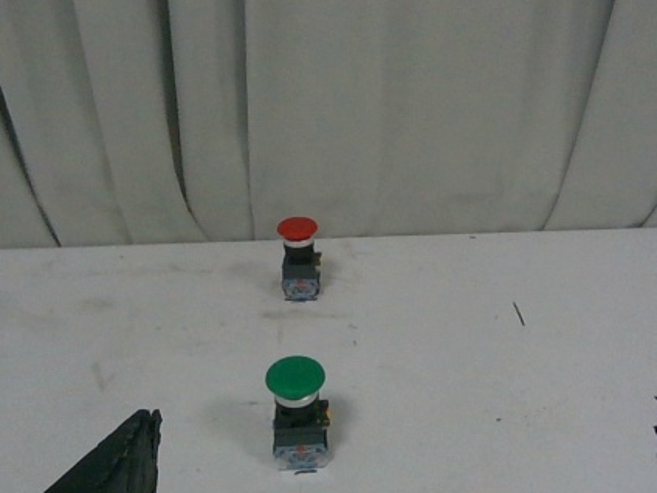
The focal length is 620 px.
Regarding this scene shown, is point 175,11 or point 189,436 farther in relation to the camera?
point 175,11

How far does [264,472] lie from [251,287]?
0.788 feet

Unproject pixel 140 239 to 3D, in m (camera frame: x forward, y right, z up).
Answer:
(0.710, -0.215, 0.007)

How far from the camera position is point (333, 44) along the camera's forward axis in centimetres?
57.9

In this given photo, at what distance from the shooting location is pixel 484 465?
41.4 cm

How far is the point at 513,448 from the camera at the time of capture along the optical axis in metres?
0.427

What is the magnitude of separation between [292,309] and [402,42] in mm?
270

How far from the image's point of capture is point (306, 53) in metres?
0.583

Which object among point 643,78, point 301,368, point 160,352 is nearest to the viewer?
point 301,368

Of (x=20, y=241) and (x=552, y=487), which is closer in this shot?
(x=552, y=487)

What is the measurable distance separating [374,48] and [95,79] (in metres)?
0.265

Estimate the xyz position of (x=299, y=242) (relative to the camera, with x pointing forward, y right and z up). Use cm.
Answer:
(57.0, -2.6, 0.3)

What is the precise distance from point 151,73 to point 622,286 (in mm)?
502

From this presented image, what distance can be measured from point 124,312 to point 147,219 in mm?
134

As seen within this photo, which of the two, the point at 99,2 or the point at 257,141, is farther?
the point at 257,141

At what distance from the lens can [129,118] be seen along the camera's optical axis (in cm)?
61.5

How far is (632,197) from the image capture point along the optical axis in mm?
674

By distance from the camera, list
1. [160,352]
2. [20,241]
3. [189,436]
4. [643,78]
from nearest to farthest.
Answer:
[189,436]
[160,352]
[643,78]
[20,241]

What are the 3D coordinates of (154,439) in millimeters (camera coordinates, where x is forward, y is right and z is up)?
(103, -29, -33)

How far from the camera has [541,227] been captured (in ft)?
2.303

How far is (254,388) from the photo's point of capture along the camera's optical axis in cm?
49.4

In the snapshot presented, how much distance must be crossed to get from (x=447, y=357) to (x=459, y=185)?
22.3 cm

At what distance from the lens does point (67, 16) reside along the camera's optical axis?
22.66 inches
